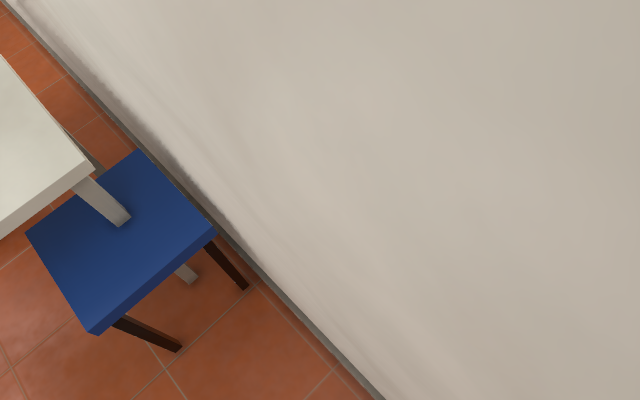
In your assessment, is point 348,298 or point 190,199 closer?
point 348,298

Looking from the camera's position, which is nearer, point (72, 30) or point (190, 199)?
point (72, 30)

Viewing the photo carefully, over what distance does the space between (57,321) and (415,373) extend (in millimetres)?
1505

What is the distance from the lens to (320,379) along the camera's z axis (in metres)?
1.36

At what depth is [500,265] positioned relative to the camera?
181 millimetres

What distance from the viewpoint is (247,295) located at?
152.1 cm

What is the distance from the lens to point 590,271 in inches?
5.47

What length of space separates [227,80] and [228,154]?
193mm

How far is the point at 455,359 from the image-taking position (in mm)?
343

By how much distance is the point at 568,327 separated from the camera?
174 millimetres

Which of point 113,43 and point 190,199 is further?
point 190,199

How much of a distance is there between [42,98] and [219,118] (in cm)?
223.9

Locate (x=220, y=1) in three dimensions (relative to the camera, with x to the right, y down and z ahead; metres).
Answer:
(-0.050, -0.099, 0.214)

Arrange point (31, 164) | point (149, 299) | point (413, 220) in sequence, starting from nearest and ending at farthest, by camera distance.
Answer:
point (413, 220) < point (31, 164) < point (149, 299)

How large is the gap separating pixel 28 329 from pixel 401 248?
69.59 inches

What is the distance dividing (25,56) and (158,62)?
2.48 metres

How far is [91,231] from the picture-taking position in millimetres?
1148

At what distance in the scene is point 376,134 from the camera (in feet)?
0.61

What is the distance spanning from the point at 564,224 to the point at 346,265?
288 mm

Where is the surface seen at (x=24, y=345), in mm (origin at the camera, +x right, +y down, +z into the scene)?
(-1057, 520, 1534)

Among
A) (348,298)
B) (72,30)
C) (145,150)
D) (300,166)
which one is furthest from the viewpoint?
(145,150)

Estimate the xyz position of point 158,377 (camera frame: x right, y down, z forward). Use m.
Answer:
(-0.535, 0.588, 1.421)

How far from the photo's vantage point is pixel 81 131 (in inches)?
79.27
